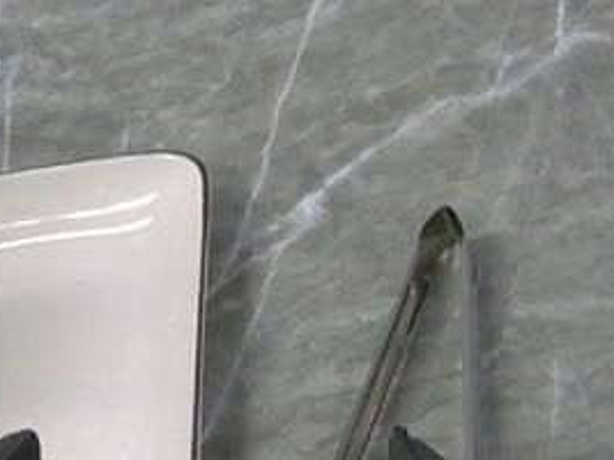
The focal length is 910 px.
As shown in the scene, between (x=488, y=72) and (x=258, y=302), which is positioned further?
(x=488, y=72)

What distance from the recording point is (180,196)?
0.386 meters

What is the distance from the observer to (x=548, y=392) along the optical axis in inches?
13.15

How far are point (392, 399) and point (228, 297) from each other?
8.5 centimetres

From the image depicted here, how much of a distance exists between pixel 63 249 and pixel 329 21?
17.2 cm

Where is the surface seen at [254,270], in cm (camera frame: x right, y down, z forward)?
(-2.3, 1.8, 38.9)

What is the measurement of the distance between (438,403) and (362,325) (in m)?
0.045

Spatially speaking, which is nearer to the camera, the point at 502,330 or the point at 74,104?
the point at 502,330

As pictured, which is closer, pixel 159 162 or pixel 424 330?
pixel 424 330

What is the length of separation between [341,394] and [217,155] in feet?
0.452

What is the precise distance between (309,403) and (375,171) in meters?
0.111

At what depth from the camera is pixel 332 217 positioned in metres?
0.396

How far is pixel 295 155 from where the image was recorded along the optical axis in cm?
41.9

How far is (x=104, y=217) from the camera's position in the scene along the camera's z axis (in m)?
0.399

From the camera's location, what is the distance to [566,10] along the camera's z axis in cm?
43.2

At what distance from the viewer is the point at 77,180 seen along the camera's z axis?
15.82 inches

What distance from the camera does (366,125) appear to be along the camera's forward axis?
41.9 centimetres

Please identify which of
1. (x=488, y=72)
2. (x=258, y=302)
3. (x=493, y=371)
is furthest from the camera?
(x=488, y=72)

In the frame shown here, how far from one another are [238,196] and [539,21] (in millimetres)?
157

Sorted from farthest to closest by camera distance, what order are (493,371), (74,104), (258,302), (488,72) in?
(74,104)
(488,72)
(258,302)
(493,371)

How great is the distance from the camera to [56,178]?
404 millimetres

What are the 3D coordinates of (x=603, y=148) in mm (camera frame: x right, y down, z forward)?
(121, -33, 387)

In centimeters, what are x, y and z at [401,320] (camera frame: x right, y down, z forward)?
(3.7, 3.6, 36.0)
